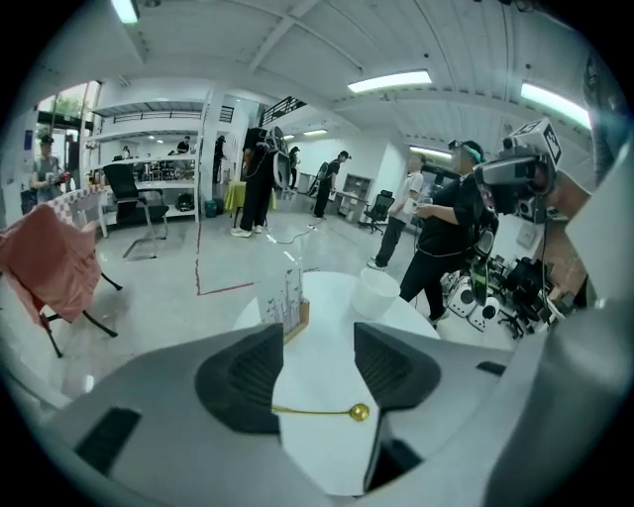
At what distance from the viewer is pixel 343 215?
4406 millimetres

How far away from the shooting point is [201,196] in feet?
7.177

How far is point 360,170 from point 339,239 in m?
2.404

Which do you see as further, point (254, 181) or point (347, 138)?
point (347, 138)

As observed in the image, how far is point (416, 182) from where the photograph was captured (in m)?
1.385

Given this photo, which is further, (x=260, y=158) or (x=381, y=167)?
(x=381, y=167)

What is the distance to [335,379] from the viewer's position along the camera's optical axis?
19.7 centimetres

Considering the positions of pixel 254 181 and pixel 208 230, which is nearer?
pixel 254 181

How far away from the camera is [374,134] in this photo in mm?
3184

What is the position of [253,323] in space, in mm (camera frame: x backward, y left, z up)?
(-256, 123, -135)

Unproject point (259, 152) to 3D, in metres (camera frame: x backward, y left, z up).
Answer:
(-1.524, 0.701, 1.206)

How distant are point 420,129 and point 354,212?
269.7 cm

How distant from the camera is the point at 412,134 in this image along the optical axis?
290.1 cm

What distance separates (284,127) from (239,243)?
17.505 ft

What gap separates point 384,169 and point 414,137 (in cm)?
133.9

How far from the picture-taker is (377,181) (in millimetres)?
3547

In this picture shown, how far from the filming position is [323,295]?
37.2cm

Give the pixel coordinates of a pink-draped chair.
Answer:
(46,266)
